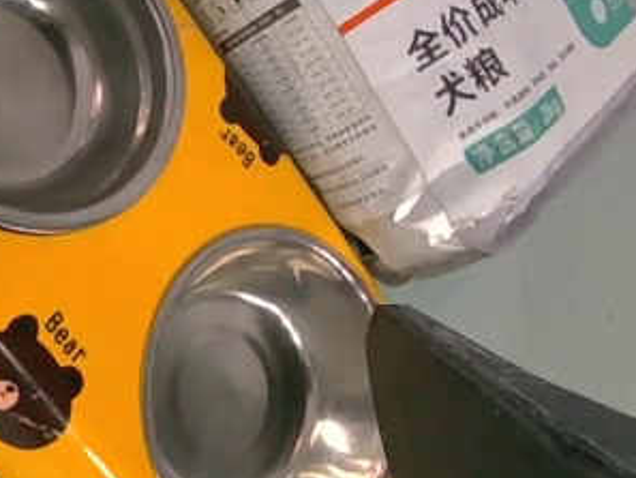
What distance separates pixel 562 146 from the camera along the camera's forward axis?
0.43 m

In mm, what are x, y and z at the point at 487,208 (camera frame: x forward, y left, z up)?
(407, -67, 13)

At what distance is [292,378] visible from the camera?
0.41 meters

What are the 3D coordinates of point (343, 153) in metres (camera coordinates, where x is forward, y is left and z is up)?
(0.407, -0.009, 0.037)

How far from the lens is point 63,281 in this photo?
320 mm

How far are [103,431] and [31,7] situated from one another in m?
0.17

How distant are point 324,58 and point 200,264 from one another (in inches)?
4.04

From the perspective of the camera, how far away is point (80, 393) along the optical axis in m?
0.32

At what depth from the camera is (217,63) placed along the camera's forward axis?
388mm

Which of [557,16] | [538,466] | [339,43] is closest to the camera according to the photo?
[538,466]

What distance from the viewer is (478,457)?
4.42 inches

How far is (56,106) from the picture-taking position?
1.167 feet

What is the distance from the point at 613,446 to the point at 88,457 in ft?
0.84

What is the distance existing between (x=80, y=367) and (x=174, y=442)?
0.217 ft

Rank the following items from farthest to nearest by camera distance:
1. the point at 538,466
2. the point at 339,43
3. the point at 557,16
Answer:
the point at 557,16
the point at 339,43
the point at 538,466

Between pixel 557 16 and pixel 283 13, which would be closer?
pixel 283 13

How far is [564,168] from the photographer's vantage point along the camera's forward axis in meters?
0.45

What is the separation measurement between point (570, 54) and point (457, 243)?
10.3 cm

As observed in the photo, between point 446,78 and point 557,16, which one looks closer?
point 446,78

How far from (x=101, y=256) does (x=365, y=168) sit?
0.13m

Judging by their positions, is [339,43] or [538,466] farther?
[339,43]

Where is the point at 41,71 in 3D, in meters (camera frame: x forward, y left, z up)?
(0.354, 0.110, 0.067)

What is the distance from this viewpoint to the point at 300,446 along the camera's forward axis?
414 millimetres
